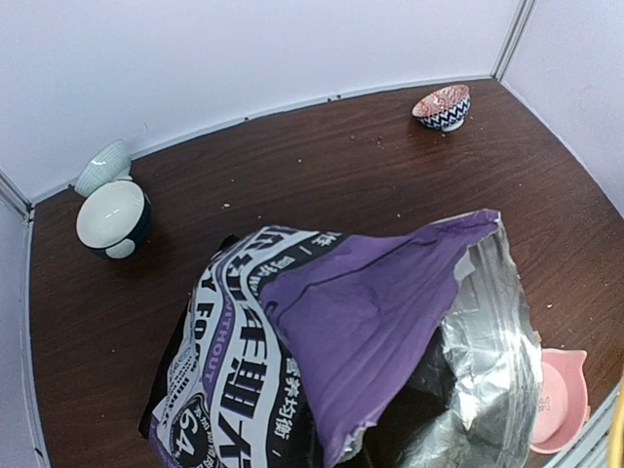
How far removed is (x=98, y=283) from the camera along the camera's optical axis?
393mm

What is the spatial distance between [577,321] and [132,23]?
0.806m

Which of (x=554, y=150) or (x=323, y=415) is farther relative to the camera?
(x=554, y=150)

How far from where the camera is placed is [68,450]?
10.77 inches

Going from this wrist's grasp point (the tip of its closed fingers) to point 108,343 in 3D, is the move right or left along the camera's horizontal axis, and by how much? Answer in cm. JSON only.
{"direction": "left", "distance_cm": 27.6}

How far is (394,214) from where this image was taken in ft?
1.546

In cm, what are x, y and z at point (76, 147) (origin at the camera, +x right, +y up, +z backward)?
(-43.8, 17.3, -46.1)

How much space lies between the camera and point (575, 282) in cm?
42.6

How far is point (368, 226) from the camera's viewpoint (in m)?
0.458

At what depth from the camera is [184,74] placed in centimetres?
46.6

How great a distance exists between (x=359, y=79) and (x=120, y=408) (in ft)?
2.323

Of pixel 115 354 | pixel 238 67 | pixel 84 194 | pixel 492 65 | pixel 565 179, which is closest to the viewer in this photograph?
pixel 115 354

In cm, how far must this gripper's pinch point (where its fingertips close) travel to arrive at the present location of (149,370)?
34.1

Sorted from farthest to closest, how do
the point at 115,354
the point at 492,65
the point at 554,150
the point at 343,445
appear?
the point at 492,65 > the point at 554,150 > the point at 115,354 > the point at 343,445

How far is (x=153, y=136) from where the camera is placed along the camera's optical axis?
1.746 ft

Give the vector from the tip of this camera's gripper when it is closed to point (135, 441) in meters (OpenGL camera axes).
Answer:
(-0.219, -0.179, -0.203)

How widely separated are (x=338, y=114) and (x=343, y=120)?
0.065 ft

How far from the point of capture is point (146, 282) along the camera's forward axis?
1.311 ft

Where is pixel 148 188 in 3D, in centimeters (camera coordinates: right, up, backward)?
(-27.9, 9.0, -47.9)

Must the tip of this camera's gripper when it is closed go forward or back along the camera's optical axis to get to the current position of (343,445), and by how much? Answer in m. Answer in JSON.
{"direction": "back", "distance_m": 0.029}

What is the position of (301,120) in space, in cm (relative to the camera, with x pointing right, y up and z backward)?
(-3.4, 22.5, -57.1)

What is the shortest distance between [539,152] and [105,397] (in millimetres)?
872

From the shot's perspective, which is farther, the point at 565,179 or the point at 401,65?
the point at 401,65

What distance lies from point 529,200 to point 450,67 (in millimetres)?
402

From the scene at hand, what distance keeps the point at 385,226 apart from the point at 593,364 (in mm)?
396

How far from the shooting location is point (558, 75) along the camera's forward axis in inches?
23.03

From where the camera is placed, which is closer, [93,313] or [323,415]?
[323,415]
